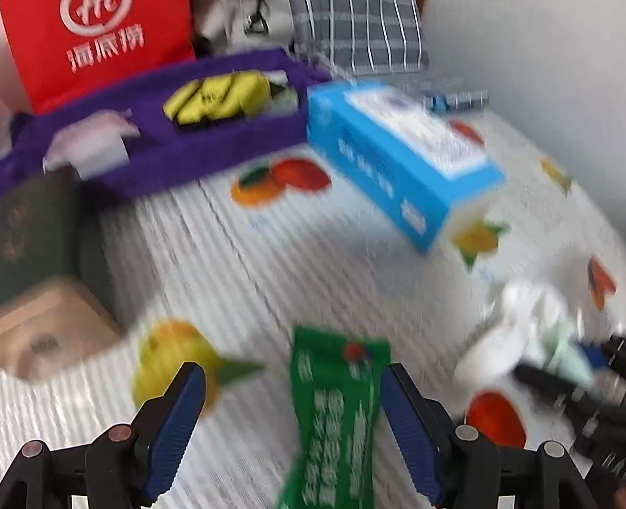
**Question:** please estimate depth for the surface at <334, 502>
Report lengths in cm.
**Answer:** 12.1 centimeters

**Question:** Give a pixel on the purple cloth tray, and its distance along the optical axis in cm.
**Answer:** <204, 141>, 23.3 centimeters

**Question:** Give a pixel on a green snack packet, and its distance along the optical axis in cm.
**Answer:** <332, 452>, 13.5 centimeters

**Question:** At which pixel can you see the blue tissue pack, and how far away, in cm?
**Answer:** <398, 156>, 20.6 centimeters

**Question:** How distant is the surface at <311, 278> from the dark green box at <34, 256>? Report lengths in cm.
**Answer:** 16.6 centimeters

